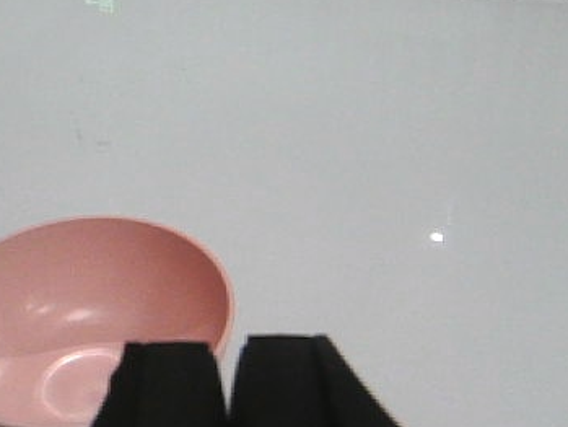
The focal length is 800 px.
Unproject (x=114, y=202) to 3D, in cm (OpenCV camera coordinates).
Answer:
(-10.9, -0.7, 51.0)

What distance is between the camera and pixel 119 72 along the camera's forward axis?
26.10 inches

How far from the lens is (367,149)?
22.64 inches

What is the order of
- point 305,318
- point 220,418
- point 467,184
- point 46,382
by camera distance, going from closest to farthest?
point 220,418 < point 46,382 < point 305,318 < point 467,184

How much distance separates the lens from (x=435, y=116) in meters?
0.615

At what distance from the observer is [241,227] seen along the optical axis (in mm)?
495

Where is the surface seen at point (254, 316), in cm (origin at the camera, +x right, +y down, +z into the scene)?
(-1.6, 5.5, 43.1)

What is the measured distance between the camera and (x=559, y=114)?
0.622 m

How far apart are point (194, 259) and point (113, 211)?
0.139 m

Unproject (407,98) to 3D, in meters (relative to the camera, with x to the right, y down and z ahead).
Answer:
(0.097, -0.090, 0.639)

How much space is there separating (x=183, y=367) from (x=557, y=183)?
48.6 cm

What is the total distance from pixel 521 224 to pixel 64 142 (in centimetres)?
31.4

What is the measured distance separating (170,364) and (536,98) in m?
0.591

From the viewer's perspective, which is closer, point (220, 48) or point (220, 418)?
point (220, 418)

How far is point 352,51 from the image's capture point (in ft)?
2.318

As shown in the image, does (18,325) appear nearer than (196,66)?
Yes

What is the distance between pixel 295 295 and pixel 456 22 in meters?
0.420

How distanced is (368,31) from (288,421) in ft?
2.233

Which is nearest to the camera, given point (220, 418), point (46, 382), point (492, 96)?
point (220, 418)

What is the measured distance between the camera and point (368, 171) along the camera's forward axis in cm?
55.1

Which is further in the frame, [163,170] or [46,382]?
[163,170]

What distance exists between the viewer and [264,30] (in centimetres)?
74.2

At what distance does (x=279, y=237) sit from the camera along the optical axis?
1.604 ft
